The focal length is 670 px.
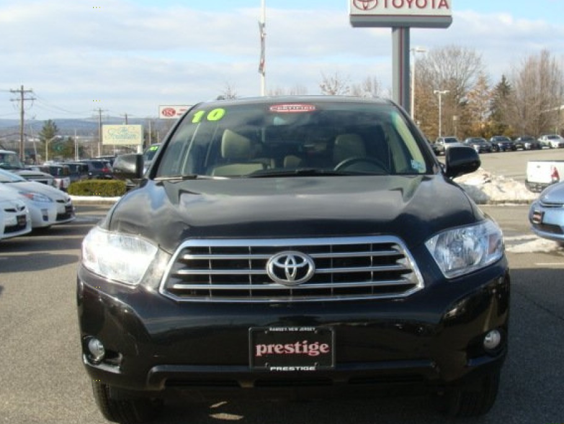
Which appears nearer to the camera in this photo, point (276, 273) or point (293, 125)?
point (276, 273)

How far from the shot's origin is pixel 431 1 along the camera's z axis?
28.8 metres

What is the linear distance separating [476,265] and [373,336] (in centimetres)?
62

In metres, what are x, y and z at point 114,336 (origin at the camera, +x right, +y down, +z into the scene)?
(-0.73, 0.54, 2.94)

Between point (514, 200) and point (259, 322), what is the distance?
16.5 m

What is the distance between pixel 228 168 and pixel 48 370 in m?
1.81

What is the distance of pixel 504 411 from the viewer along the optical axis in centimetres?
362

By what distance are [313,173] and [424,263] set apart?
1245mm

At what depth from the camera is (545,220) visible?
8.73 m

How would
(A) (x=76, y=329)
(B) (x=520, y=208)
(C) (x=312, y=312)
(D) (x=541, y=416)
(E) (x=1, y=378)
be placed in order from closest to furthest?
(C) (x=312, y=312)
(D) (x=541, y=416)
(E) (x=1, y=378)
(A) (x=76, y=329)
(B) (x=520, y=208)

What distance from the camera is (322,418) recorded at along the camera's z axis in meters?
3.61

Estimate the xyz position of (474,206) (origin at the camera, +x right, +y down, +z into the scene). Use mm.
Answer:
(978, -27, 3411)

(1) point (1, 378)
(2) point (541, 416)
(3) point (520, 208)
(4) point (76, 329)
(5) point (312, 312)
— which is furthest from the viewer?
(3) point (520, 208)

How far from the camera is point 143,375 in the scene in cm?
289

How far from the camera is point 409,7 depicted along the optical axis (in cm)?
2875

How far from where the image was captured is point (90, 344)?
3066 mm

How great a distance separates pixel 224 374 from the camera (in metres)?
2.81

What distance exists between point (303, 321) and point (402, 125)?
2135mm

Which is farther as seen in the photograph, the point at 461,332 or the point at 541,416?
the point at 541,416

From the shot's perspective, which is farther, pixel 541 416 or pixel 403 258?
pixel 541 416

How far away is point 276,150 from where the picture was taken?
169 inches

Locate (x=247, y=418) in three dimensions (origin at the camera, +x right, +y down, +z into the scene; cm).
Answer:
(-18, 111, 362)

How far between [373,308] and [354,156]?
5.29 ft
